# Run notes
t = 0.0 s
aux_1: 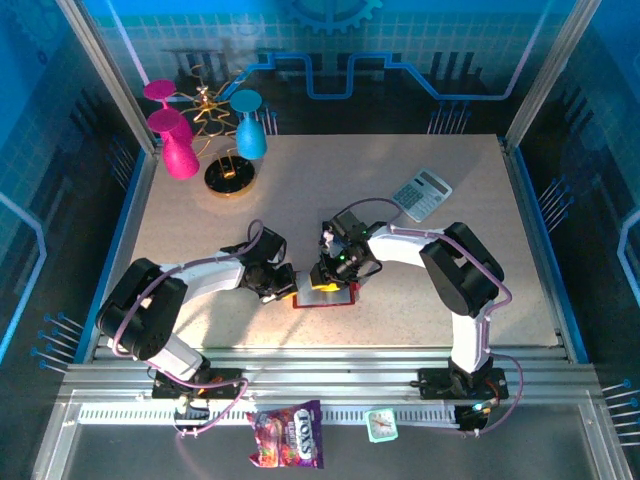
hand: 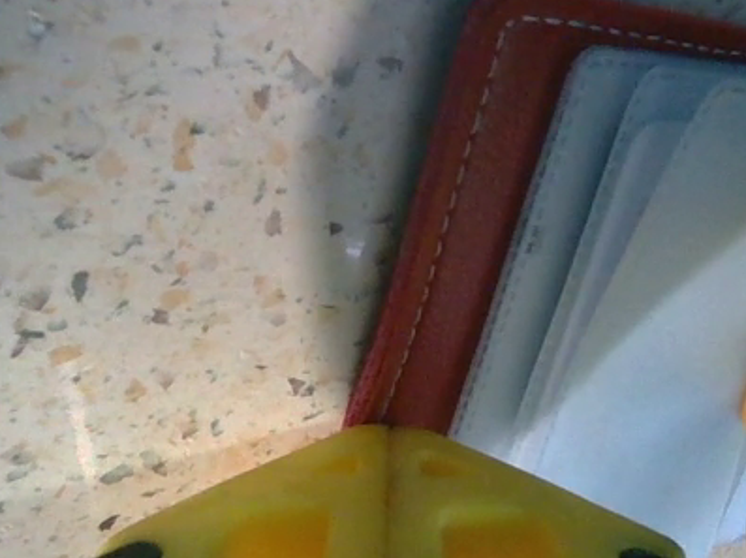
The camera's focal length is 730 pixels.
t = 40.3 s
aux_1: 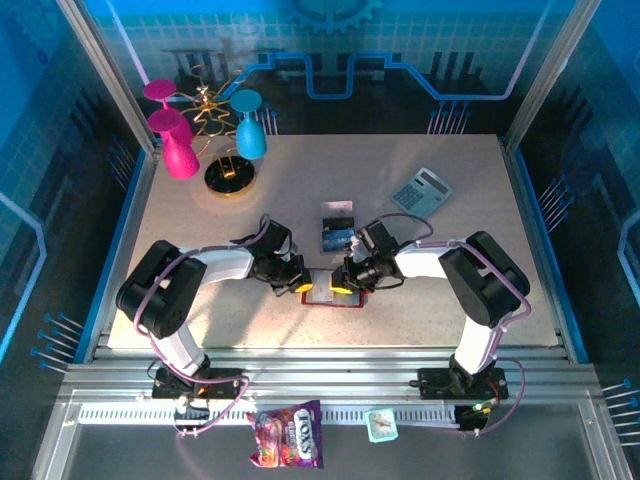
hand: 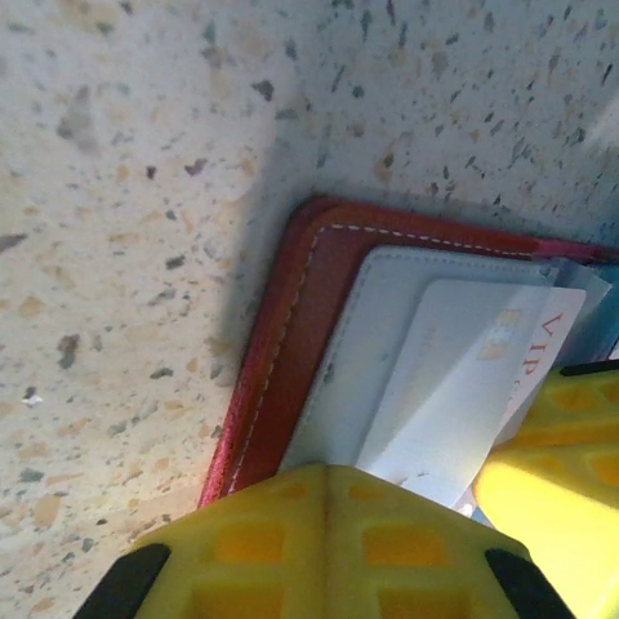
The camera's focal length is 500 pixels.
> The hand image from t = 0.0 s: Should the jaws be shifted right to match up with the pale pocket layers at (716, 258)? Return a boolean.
True
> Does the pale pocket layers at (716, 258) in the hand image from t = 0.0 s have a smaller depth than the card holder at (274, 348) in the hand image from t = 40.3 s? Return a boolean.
False
